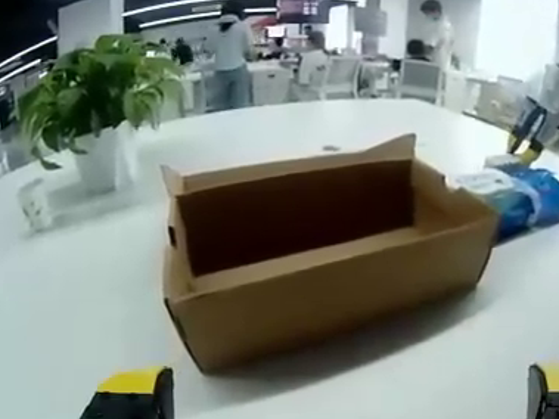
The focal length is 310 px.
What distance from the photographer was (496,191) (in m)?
0.325

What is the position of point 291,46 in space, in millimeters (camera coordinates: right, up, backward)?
(53, 1901, -3311)

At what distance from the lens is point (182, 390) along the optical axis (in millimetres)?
216

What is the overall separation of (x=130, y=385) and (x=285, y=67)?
3.518 metres

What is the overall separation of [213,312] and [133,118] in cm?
39.4

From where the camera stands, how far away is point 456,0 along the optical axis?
4424mm

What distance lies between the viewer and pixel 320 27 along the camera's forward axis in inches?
127.08

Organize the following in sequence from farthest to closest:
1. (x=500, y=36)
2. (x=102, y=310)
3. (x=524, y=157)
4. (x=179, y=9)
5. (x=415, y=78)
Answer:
(x=179, y=9), (x=500, y=36), (x=415, y=78), (x=524, y=157), (x=102, y=310)

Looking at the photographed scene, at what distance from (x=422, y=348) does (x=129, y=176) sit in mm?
606

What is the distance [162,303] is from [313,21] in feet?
11.881

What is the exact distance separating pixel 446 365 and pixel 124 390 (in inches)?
9.29

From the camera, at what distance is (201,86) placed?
2820mm

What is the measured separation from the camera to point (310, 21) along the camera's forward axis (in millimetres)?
3106

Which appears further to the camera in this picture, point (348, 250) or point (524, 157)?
point (524, 157)

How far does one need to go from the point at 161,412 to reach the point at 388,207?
0.351 meters

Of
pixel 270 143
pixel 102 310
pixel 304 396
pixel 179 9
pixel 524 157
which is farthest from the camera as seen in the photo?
pixel 179 9

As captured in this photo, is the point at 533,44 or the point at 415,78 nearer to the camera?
the point at 415,78

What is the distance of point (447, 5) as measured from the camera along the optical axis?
15.248 feet

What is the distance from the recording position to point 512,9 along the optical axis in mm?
3452

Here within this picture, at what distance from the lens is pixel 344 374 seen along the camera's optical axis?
218mm

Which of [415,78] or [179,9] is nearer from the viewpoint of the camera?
[415,78]

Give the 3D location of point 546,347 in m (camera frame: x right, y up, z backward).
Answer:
(0.245, -0.128, -0.191)

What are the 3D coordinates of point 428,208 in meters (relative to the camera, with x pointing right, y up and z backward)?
(0.178, 0.003, -0.347)
